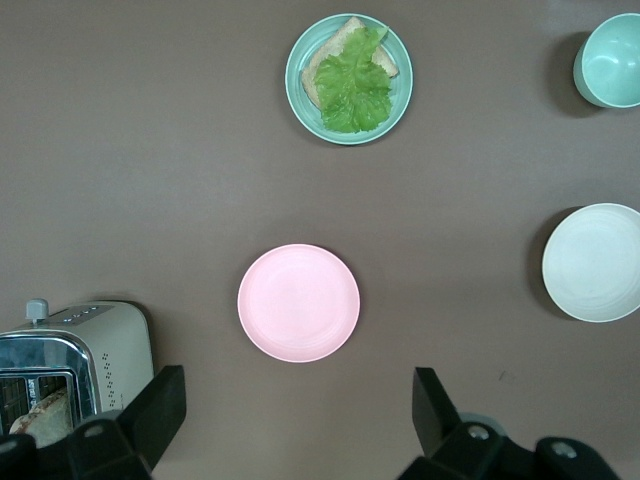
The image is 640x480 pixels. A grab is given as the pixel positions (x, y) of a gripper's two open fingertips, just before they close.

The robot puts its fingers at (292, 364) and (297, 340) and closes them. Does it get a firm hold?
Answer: Yes

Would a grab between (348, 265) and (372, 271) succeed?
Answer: No

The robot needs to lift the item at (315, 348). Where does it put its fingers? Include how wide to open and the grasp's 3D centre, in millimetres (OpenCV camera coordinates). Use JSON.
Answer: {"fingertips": [[339, 311], [363, 316]], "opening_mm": 42, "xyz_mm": [47, 117, 655]}

